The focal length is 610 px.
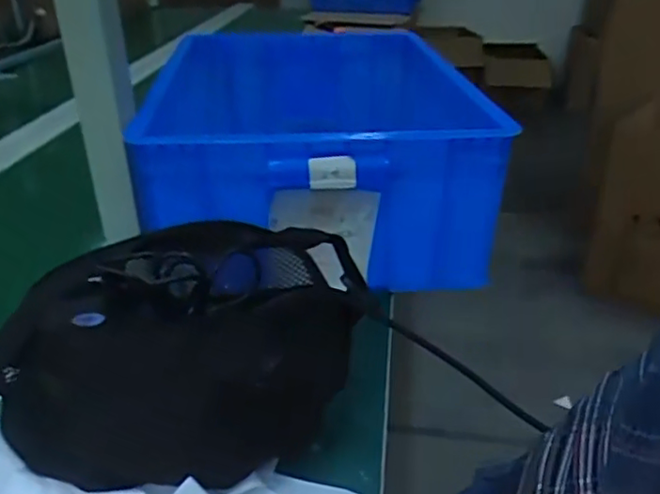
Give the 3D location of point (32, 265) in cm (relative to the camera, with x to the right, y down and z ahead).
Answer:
(-58.0, 3.6, 118.3)

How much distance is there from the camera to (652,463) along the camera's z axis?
178mm

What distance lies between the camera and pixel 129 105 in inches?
21.58

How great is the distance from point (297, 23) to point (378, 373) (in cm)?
226.8

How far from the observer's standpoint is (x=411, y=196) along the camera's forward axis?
1.901ft

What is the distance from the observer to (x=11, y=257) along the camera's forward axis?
1.156 meters

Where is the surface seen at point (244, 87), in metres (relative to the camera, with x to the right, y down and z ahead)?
(-0.142, -0.265, 1.009)

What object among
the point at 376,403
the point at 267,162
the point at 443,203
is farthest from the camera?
the point at 443,203

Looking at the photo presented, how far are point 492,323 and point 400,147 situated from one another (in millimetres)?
1105

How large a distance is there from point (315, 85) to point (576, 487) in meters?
0.888

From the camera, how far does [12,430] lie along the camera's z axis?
0.400 meters

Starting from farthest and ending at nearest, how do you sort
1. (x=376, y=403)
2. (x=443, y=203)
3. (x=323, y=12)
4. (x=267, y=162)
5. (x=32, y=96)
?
(x=323, y=12) > (x=32, y=96) > (x=443, y=203) > (x=267, y=162) > (x=376, y=403)

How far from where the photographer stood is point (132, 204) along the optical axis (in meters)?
0.563

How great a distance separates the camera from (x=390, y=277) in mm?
659

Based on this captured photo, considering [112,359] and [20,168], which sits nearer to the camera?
[112,359]

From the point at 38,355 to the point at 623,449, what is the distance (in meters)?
0.329

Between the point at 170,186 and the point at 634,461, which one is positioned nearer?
the point at 634,461

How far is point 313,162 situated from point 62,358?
256mm

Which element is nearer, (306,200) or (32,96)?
(306,200)

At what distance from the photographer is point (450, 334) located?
1.540 meters

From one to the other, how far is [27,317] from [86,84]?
0.764 ft

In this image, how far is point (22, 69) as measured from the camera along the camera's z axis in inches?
55.17

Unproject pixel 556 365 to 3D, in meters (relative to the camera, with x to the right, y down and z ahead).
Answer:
(0.550, 0.289, 1.476)
